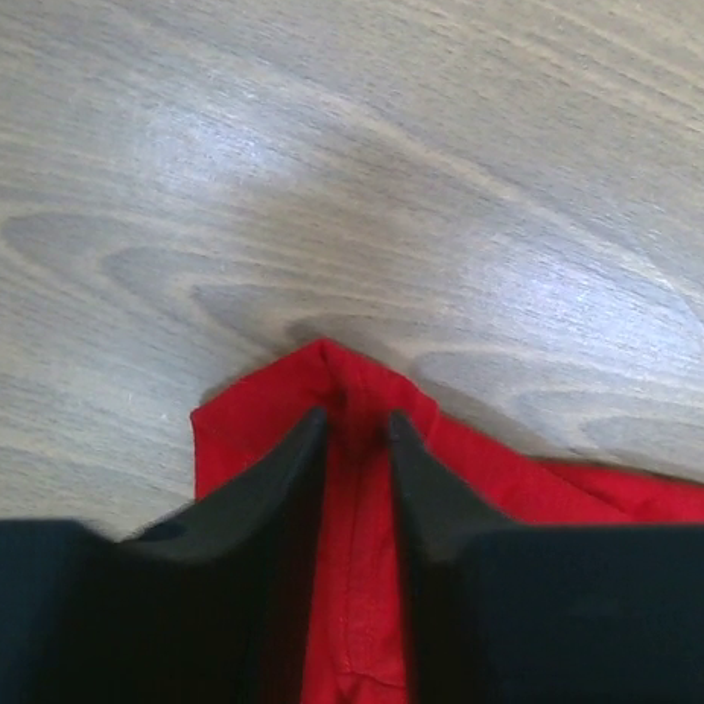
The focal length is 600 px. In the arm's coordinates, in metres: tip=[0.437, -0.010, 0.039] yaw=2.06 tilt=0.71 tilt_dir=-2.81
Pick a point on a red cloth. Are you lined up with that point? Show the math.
Red cloth: at (353, 662)
Where the gripper would land, going straight down: (349, 406)
Offset right in the picture ~ 0.000 m
Offset up in the picture ~ -0.084 m
Picture right, in the arm's axes = (cos(yaw), sin(yaw)) = (cos(2.06), sin(2.06)) = (-0.470, 0.883)
Picture up, in the arm's axes = (-sin(yaw), cos(yaw)) = (-0.883, -0.470)
Move = offset right * picture right + offset up * picture up = 0.000 * (-0.470, 0.883) + (-0.084) * (-0.883, -0.470) = (0.074, 0.039) m
Target = tip + move = (0.437, -0.010) + (0.074, 0.039) = (0.511, 0.029) m
Distance to move = sqrt(0.074**2 + 0.039**2) = 0.084 m
Lined up (within 0.02 m)? 0.084 >= 0.02, so no
